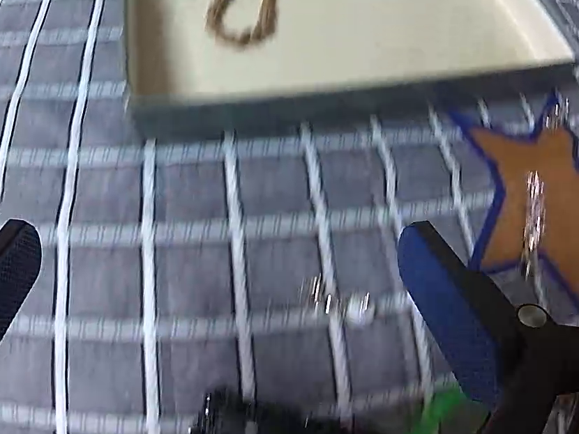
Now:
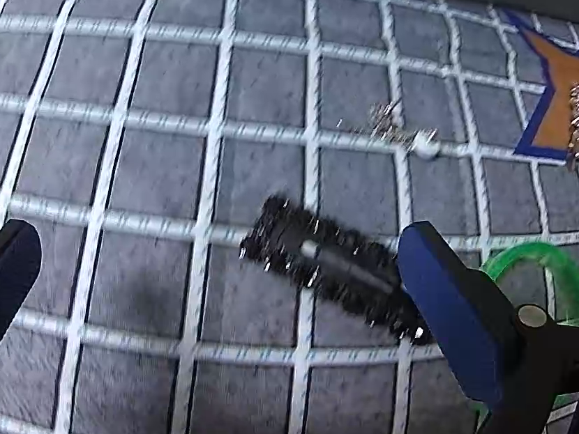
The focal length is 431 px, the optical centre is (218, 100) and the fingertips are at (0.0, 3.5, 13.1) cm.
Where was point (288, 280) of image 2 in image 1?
out of view
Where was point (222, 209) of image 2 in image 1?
[167, 403]
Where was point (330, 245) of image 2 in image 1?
[270, 423]
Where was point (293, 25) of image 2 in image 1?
[214, 204]
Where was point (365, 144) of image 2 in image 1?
[298, 320]
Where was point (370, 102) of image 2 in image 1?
[299, 277]
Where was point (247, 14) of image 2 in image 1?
[166, 199]
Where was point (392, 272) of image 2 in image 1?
out of view
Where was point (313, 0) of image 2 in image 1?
[233, 167]
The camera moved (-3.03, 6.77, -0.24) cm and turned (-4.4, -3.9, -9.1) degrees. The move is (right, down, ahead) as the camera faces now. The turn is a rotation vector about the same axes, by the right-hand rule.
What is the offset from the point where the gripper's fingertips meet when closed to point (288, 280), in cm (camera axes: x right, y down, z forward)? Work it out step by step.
Same point in image 1: out of view, so can't triangulate
Estimated depth ≈ 14.1 cm
Right of the camera ≈ 2.4 cm
Down from the camera ≈ 6.3 cm
From the fingertips = (right, down, depth) − fingertips = (2.4, 6.3, 14.1) − (0.0, 3.5, 13.1) = (2.4, 2.8, 1.0) cm
Between the fingers? no
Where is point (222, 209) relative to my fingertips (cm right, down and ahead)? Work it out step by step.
Same point in image 1: (167, 403)
Lens distortion: too large to triangulate
Estimated depth ≈ 15.4 cm
Right of the camera = (x − centre x) × depth / focal length = (222 − 218) × 15.4 / 431 = 0.1 cm
Down from the camera = (y − centre y) × depth / focal length = (209 − 100) × 15.4 / 431 = 3.9 cm
From the fingertips = (right, down, depth) − fingertips = (0.1, 3.9, 15.4) − (0.0, 3.5, 13.1) = (0.1, 0.4, 2.3) cm
Between the fingers? no
